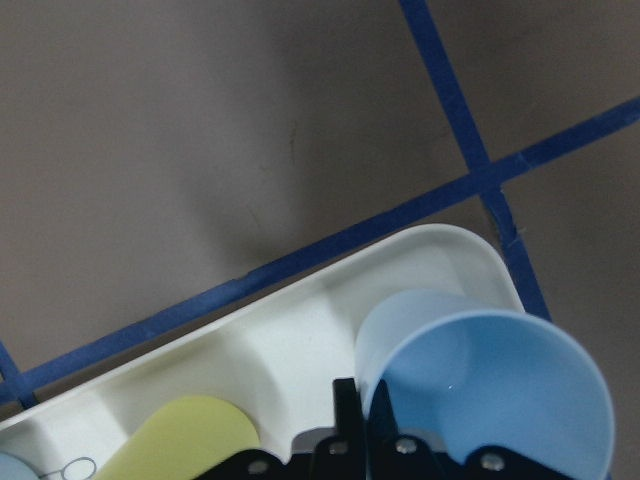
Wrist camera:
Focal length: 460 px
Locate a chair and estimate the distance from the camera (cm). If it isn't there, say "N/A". N/A
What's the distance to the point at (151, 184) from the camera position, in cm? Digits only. 20.3
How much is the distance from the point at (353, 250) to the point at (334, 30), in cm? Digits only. 9.4
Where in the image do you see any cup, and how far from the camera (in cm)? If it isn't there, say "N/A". (491, 399), 18.9 cm
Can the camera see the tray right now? Yep.
